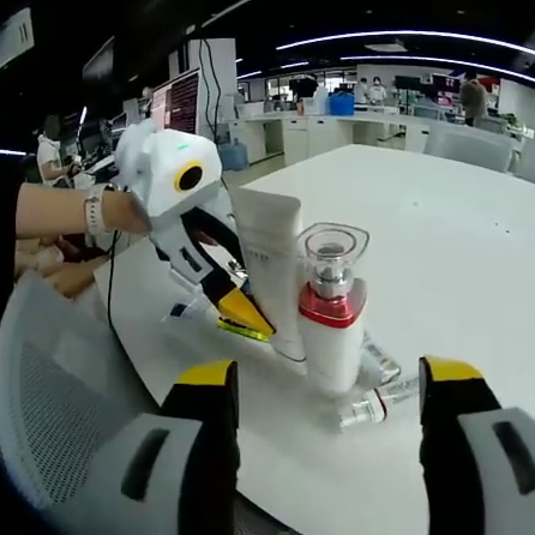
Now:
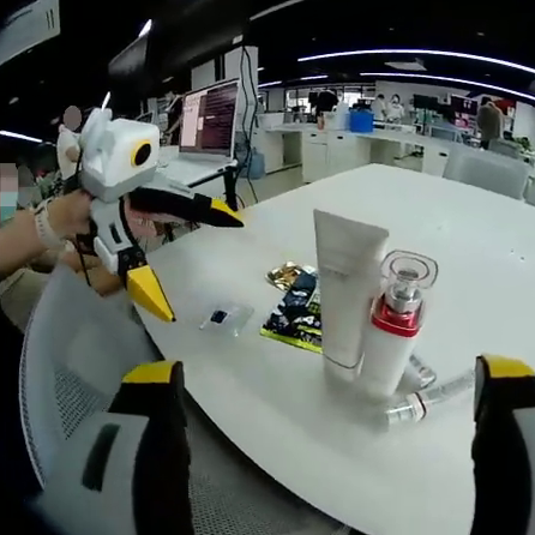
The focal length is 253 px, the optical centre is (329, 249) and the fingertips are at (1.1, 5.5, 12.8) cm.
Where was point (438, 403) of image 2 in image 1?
[402, 401]
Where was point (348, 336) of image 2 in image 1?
[286, 326]
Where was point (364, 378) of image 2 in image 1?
[312, 373]
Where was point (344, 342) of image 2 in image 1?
[285, 333]
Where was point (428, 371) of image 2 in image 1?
[391, 363]
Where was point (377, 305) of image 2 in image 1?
[302, 290]
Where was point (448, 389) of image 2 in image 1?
[412, 384]
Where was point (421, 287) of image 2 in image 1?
[349, 264]
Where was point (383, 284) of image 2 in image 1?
[304, 265]
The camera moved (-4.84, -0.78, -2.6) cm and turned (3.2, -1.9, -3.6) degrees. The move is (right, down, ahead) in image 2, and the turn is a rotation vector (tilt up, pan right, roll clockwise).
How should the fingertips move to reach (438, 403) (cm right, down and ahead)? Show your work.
Match in image 1: (402, 401)
Lens distortion: too large to triangulate
Depth by eye ≈ 22.0 cm
Right of the camera ≈ 11.9 cm
Down from the camera ≈ 17.0 cm
Offset = (right, down, depth) − fingertips = (11.9, 17.0, 22.0) − (1.1, 5.5, 12.8) = (10.8, 11.5, 9.2) cm
Would closing now pinch that exact spot? no
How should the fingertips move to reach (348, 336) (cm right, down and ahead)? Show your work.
Match in image 1: (286, 326)
Lens distortion: small
With the camera's turn undone = (286, 326) rotated by (-3.2, 1.9, 3.6) degrees = (289, 339)
Parallax in x = 289 − 348 = -59 px
Pixels from centre = 289 − 329 = -40 px
Depth = (focal length × move right − pixels from centre × move ahead) / parallax = (253 × (-4.84) − (-40) × (-2.6)) / (-59) = (-1224.52 − 104) / (-59) = -1328.52 / (-59) = 22.5 cm
Right of the camera ≈ 1.7 cm
Down from the camera ≈ 8.1 cm
Offset = (right, down, depth) − fingertips = (1.7, 8.1, 22.5) − (1.1, 5.5, 12.8) = (0.6, 2.6, 9.7) cm
Would closing now pinch that exact spot? no
